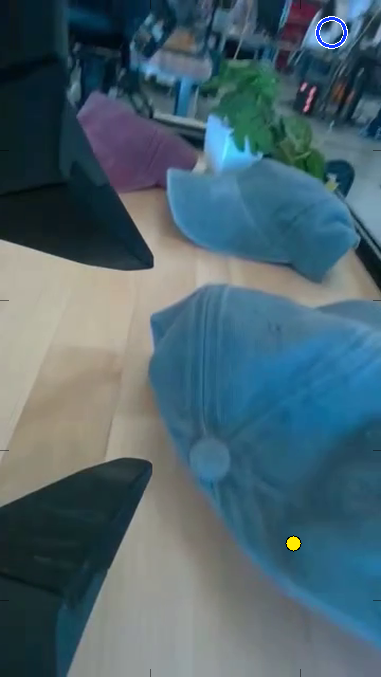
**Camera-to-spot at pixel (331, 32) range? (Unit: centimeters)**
358.5 centimeters

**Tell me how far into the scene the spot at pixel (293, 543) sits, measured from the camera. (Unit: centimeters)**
14.3 centimeters

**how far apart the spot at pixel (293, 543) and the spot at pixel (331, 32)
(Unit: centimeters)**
500.6 centimeters

